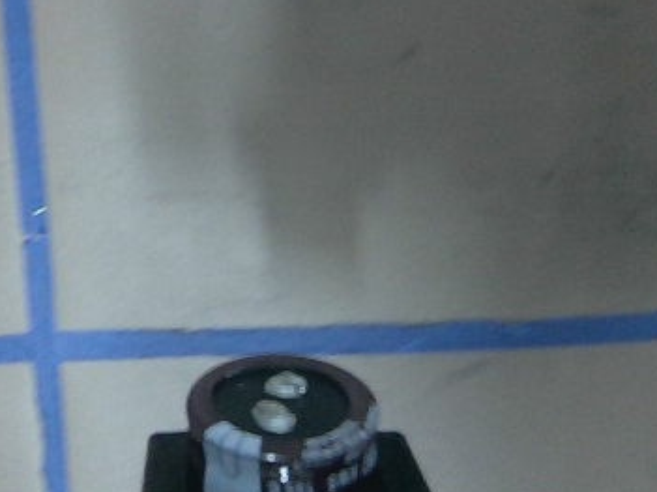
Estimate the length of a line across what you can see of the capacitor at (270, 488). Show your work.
Actual size ≈ 2.7 cm
Opposite edges: (195, 488), (369, 488)
Size in pixels = 369 − 195 = 174 px
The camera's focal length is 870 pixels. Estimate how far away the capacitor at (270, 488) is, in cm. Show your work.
Distance = focal length × actual size ÷ size in pixels = 870 × 2.7 ÷ 174 = 13.5 cm
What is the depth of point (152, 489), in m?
0.14
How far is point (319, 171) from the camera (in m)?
0.29
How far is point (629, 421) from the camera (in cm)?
29.3
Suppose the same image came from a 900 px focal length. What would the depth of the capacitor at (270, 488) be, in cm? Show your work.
Distance = focal length × actual size ÷ size in pixels = 900 × 2.7 ÷ 174 = 14.0 cm
